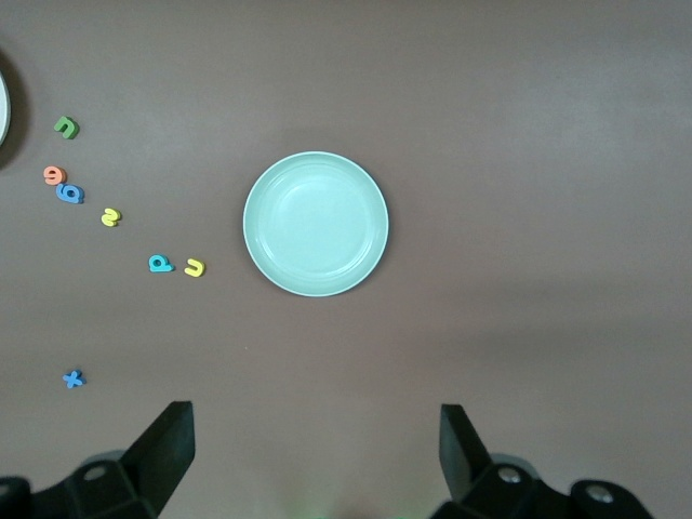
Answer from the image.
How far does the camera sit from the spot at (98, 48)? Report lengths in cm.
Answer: 56.0 centimeters.
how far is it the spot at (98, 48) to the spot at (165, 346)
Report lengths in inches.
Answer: 16.9 inches
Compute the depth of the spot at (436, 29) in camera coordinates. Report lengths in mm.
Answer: Around 550 millimeters.
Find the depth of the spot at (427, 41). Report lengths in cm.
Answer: I'd estimate 55.2 centimeters.
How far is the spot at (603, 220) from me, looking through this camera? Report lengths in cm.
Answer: About 58.8 centimeters from the camera.
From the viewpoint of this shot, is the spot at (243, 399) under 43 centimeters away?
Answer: no
